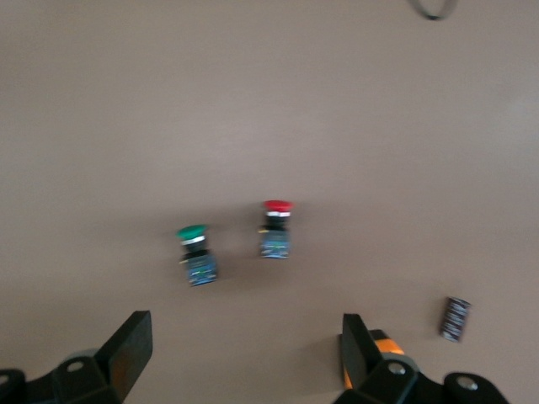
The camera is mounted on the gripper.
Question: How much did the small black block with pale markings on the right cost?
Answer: I can't tell its price from the photo.

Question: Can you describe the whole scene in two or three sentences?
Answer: A plain, beige-grey surface fills the view, with two small parts with coloured caps near the middle and a small dark block with pale markings to the right. Black gripper fingers reach in from the bottom corners, with a bit of orange near the right one. Part of a dark, curved object is cut off at the top edge.

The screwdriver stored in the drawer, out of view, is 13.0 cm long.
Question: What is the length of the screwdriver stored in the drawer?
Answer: The screwdriver is 13.0 cm long.

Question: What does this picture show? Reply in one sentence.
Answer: It shows a few small objects, including two push-button-like parts with coloured caps, on a plain beige-grey surface, with black gripper fingers at the bottom edge.

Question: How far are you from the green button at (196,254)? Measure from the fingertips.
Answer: 29 cm.

